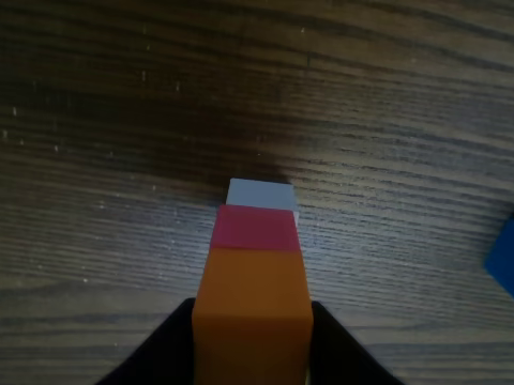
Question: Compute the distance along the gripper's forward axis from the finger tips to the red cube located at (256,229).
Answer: 2.0 cm.

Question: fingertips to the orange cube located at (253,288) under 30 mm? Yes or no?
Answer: Yes.

